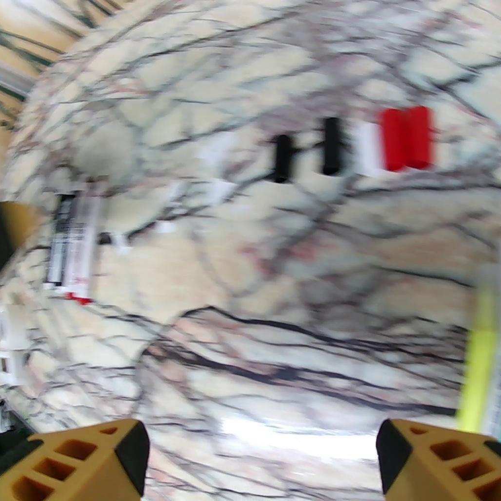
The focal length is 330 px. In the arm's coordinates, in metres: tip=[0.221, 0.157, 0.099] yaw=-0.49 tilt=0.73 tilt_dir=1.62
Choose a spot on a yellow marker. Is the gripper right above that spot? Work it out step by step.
Yellow marker: at (484, 334)
Going straight down, the gripper lands at: (344, 358)
Error right in the picture ≈ 0.082 m
Error up in the picture ≈ 0.012 m
Picture right, in the arm's axes = (cos(yaw), sin(yaw)) = (cos(-0.49), sin(-0.49)) = (0.882, -0.471)
Picture up, in the arm's axes = (-sin(yaw), cos(yaw)) = (0.471, 0.882)
Move = error right · picture right + error up · picture up = 0.082 · (0.882, -0.471) + 0.012 · (0.471, 0.882) = (0.078, -0.028) m
Goal = tip + move = (0.221, 0.157) + (0.078, -0.028) = (0.299, 0.129) m
Distance to move = √(0.078² + (-0.028)²) = 0.083 m
Lined up (within 0.02 m)? 0.083 ≥ 0.02, so no
